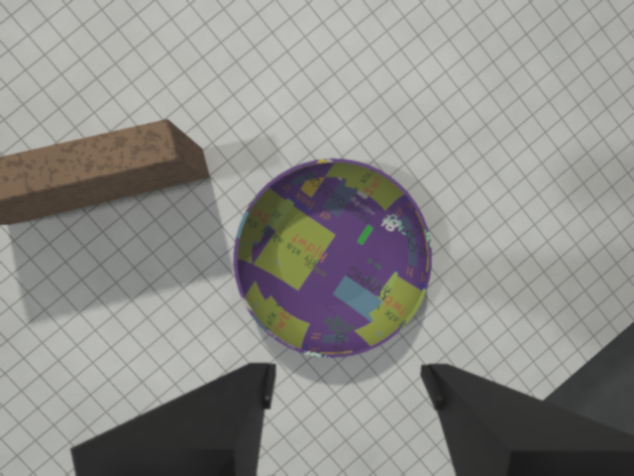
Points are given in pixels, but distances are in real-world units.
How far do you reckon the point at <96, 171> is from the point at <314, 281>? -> roughly 16 centimetres
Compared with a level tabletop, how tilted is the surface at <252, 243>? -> roughly 53 deg
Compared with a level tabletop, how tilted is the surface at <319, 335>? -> roughly 54 deg
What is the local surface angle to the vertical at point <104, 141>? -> roughly 90 deg
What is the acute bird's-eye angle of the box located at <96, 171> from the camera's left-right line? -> roughly 14 deg
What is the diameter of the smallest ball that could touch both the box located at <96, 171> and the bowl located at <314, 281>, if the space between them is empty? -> roughly 4 centimetres
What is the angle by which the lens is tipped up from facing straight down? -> roughly 5 deg
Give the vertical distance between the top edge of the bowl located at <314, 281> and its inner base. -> roughly 3 centimetres
